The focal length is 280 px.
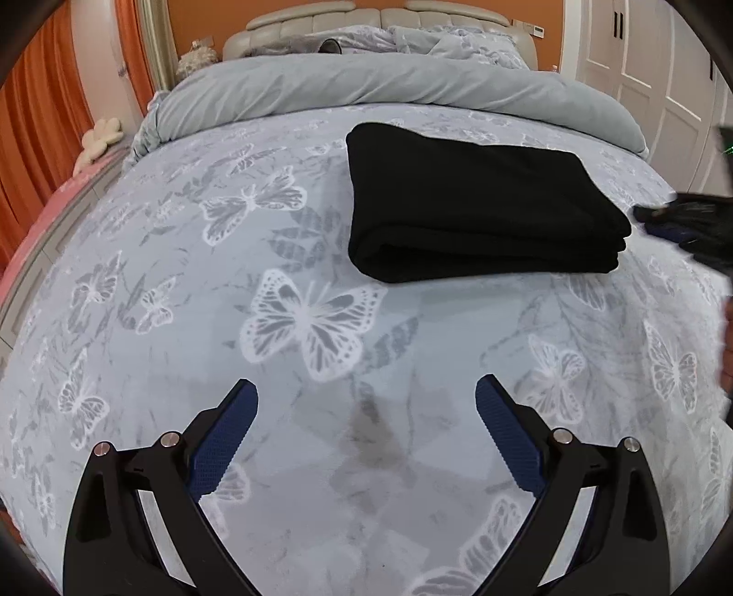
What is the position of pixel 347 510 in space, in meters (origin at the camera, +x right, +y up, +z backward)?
(-0.010, -0.121, -0.128)

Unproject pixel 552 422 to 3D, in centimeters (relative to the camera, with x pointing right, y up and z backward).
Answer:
(12.5, -8.3, -14.4)

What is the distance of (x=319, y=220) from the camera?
28.6cm

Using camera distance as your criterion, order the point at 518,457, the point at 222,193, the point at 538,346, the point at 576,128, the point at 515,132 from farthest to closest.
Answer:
the point at 576,128, the point at 515,132, the point at 222,193, the point at 538,346, the point at 518,457

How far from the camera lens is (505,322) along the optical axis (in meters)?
0.196

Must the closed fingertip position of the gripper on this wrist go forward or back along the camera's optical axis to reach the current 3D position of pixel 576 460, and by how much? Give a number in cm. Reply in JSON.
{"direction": "back", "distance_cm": 7.9}

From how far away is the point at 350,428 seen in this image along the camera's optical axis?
160 millimetres

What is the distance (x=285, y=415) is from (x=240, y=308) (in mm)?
102

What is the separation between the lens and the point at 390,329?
0.200m

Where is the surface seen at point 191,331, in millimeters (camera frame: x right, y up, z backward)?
(-149, -29, -210)

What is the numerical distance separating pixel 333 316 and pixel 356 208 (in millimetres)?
82

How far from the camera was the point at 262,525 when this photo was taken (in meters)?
0.120

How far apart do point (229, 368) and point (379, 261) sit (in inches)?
5.36

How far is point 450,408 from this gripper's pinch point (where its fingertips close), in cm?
7.1

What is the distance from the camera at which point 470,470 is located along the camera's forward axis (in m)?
0.136

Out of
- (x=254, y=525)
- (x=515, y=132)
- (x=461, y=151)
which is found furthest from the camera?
(x=515, y=132)

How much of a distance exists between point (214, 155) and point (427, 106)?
0.516 meters

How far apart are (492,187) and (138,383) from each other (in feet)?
1.186

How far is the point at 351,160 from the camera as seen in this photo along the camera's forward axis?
0.257 m

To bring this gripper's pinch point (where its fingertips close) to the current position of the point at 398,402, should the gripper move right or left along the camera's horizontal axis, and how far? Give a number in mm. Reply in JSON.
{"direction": "right", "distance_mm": 22}

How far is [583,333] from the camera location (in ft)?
0.596

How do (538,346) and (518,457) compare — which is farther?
(538,346)

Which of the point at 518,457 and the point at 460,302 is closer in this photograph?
the point at 518,457

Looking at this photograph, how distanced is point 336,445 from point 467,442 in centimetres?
7.9

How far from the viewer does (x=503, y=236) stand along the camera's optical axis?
195mm

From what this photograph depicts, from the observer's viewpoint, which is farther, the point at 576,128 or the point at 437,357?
the point at 576,128

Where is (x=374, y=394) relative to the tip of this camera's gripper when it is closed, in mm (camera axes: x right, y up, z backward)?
(6, -26, -42)
